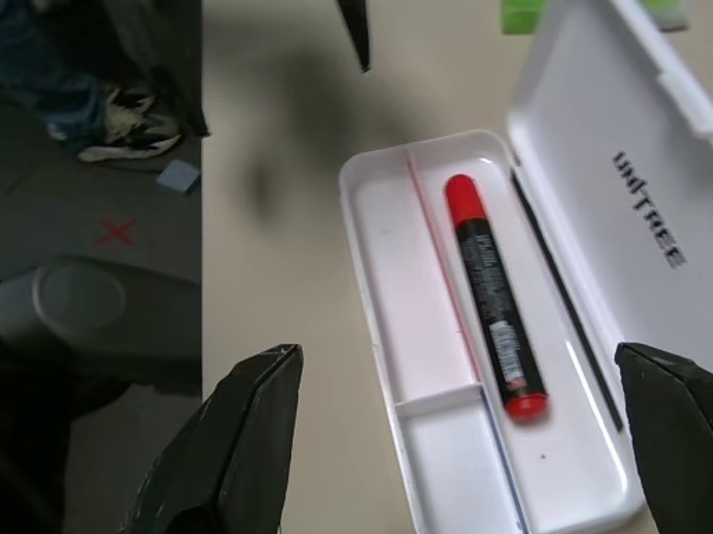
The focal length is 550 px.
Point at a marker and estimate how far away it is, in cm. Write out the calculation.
Location: (519, 382)
Edges: (475, 304), (512, 292)
Size in pixels = √((512 - 475)² + (304 - 292)²) = 39 px
Actual size ≈ 1.6 cm
Depth = focal length × actual size / size in pixels = 550 × 1.6 / 39 = 22.6 cm
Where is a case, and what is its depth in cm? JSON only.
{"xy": [642, 229], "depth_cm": 19.7}
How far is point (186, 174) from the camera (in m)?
1.306
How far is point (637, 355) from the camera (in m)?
0.111
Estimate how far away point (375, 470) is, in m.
0.214
